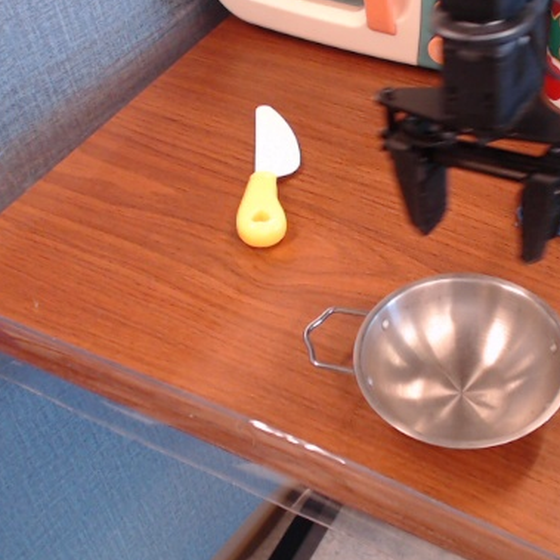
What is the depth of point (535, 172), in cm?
37.0
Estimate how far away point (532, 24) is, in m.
0.367
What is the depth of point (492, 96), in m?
0.361
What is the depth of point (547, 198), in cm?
37.3
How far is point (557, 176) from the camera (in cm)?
36.8
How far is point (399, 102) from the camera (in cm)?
39.4
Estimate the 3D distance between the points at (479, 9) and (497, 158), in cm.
6.9
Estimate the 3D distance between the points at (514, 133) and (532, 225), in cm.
4.2
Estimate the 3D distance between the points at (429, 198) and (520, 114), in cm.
6.5
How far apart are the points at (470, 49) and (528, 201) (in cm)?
6.8
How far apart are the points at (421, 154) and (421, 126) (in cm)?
1.3
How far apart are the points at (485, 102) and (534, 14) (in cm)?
4.1
